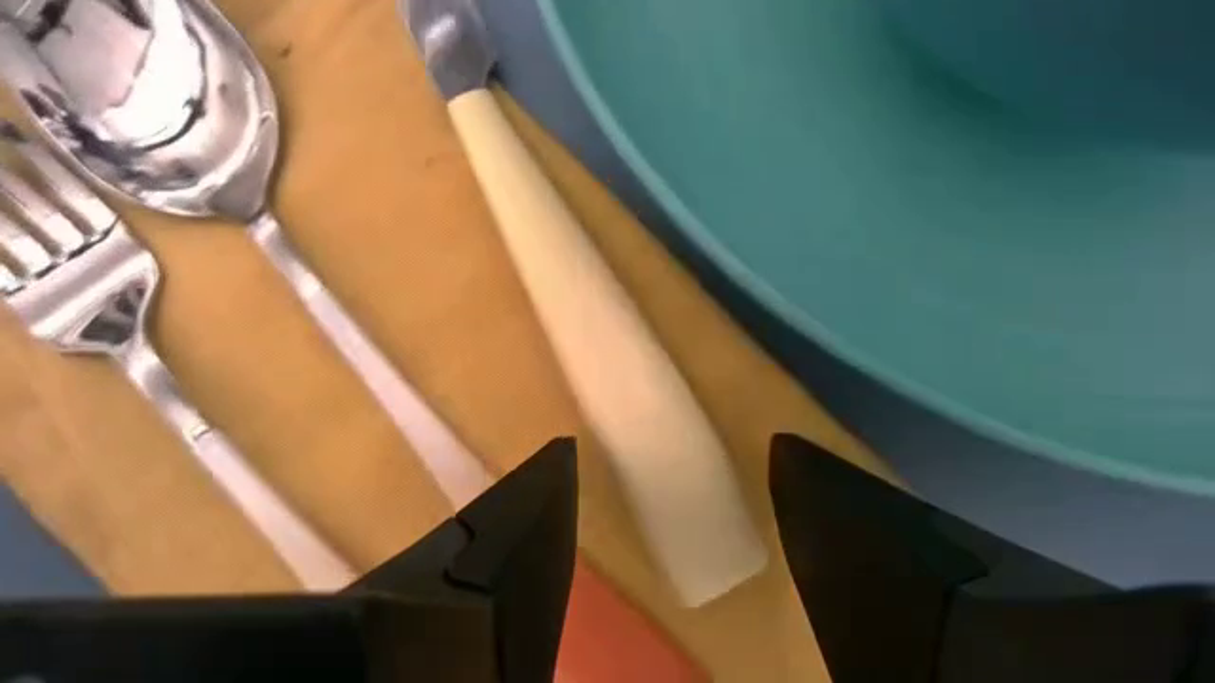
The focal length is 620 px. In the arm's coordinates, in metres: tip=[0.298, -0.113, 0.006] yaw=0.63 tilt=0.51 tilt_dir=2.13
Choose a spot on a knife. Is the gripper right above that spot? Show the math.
Knife: pixel (598, 427)
Going straight down, the gripper lands at: (669, 455)
Error right in the image ~ -0.012 m
Error up in the image ~ 0.005 m
Image right, in the arm's axes = (cos(yaw), sin(yaw)) = (cos(0.63), sin(0.63)) = (0.808, 0.589)
Image up, in the arm's axes = (-sin(yaw), cos(yaw)) = (-0.589, 0.808)
Move = error right * image right + error up * image up = -0.012 * (0.808, 0.589) + 0.005 * (-0.589, 0.808) = (-0.013, -0.003) m
Target = tip + move = (0.298, -0.113) + (-0.013, -0.003) = (0.285, -0.116) m
Length of the move = sqrt((-0.013)**2 + (-0.003)**2) = 0.013 m
Lined up (within 0.02 m)? 0.013 < 0.02, so yes
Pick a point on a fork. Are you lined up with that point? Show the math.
Fork: pixel (86, 306)
Going straight down, the gripper lands at: (669, 455)
Error right in the image ~ -0.110 m
Error up in the image ~ 0.028 m
Image right, in the arm's axes = (cos(yaw), sin(yaw)) = (cos(0.63), sin(0.63)) = (0.808, 0.589)
Image up, in the arm's axes = (-sin(yaw), cos(yaw)) = (-0.589, 0.808)
Move = error right * image right + error up * image up = -0.110 * (0.808, 0.589) + 0.028 * (-0.589, 0.808) = (-0.105, -0.042) m
Target = tip + move = (0.298, -0.113) + (-0.105, -0.042) = (0.193, -0.155) m
Length of the move = sqrt((-0.105)**2 + (-0.042)**2) = 0.113 m
Lined up (within 0.02 m)? 0.113 >= 0.02, so no
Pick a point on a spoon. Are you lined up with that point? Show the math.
Spoon: pixel (154, 114)
Going straight down, the gripper lands at: (669, 455)
Error right in the image ~ -0.098 m
Error up in the image ~ 0.065 m
Image right, in the arm's axes = (cos(yaw), sin(yaw)) = (cos(0.63), sin(0.63)) = (0.808, 0.589)
Image up, in the arm's axes = (-sin(yaw), cos(yaw)) = (-0.589, 0.808)
Move = error right * image right + error up * image up = -0.098 * (0.808, 0.589) + 0.065 * (-0.589, 0.808) = (-0.117, -0.005) m
Target = tip + move = (0.298, -0.113) + (-0.117, -0.005) = (0.181, -0.118) m
Length of the move = sqrt((-0.117)**2 + (-0.005)**2) = 0.117 m
Lined up (within 0.02 m)? 0.117 >= 0.02, so no
